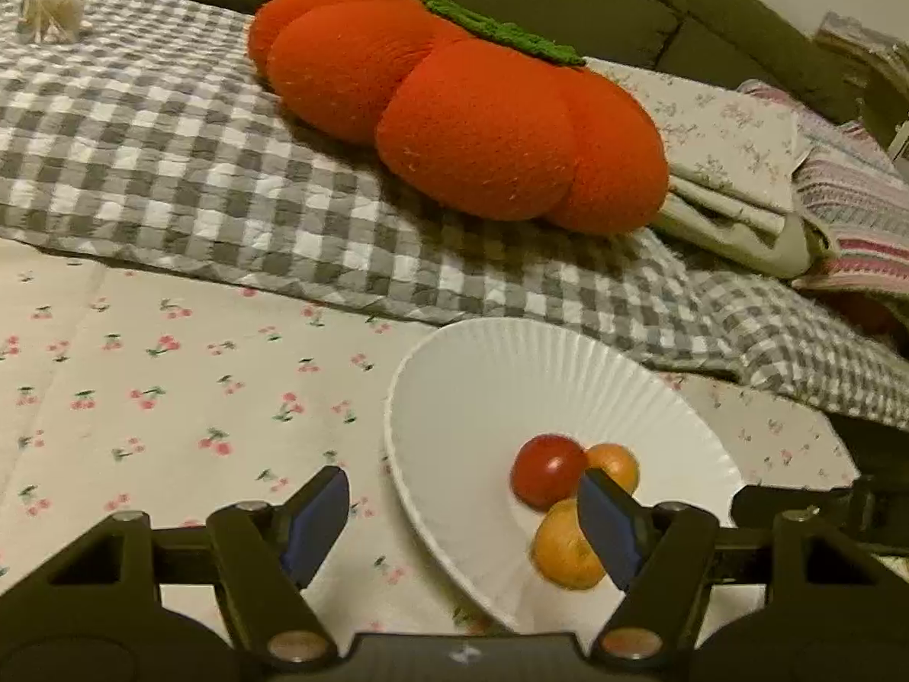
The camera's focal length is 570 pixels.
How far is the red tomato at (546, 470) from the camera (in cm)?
27.4
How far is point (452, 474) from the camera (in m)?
0.25
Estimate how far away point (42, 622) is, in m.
0.05
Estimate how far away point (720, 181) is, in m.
0.56
